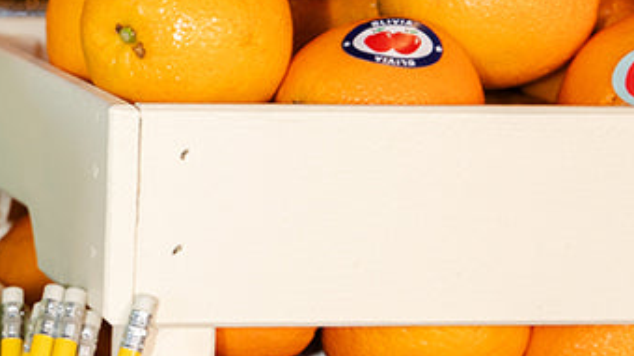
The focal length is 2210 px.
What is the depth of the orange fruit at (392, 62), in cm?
90.2
